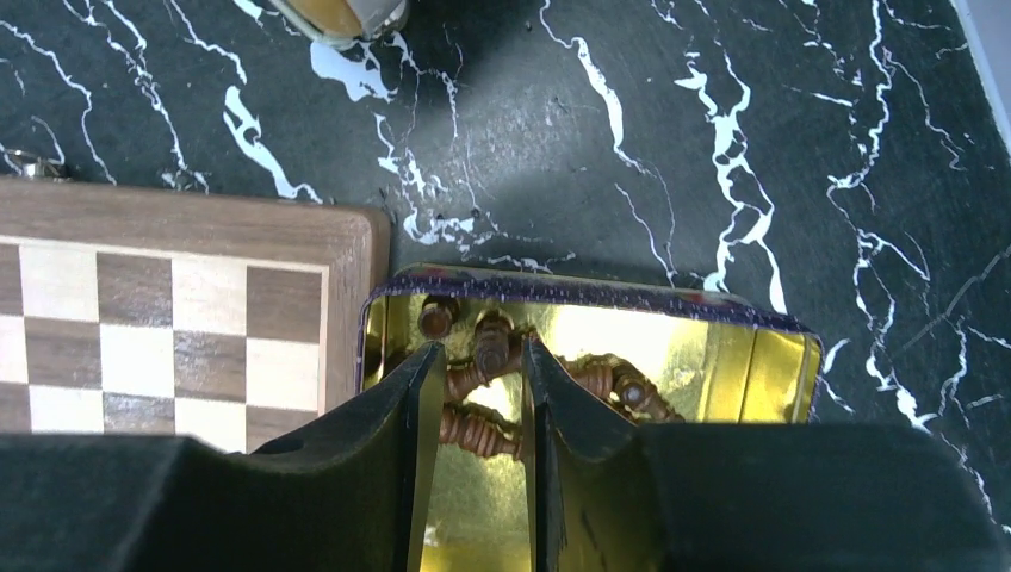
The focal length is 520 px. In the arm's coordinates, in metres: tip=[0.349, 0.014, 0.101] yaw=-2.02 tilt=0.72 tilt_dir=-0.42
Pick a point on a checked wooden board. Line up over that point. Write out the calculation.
Checked wooden board: pixel (184, 297)
Where the gripper would land: (490, 301)
Error right in the picture ≈ -0.125 m
Error up in the picture ≈ 0.005 m
Picture right, in the arm's axes = (cos(yaw), sin(yaw)) = (cos(-2.02), sin(-2.02)) = (-0.434, -0.901)
Picture up, in the arm's axes = (-sin(yaw), cos(yaw)) = (0.901, -0.434)
Move = error right × picture right + error up × picture up = -0.125 × (-0.434, -0.901) + 0.005 × (0.901, -0.434) = (0.059, 0.110) m
New position = tip + move = (0.349, 0.014) + (0.059, 0.110) = (0.408, 0.124) m
Length of the move = √(0.059² + 0.110²) = 0.125 m
Lined up before the move (within 0.02 m)? 0.125 ≥ 0.02, so no
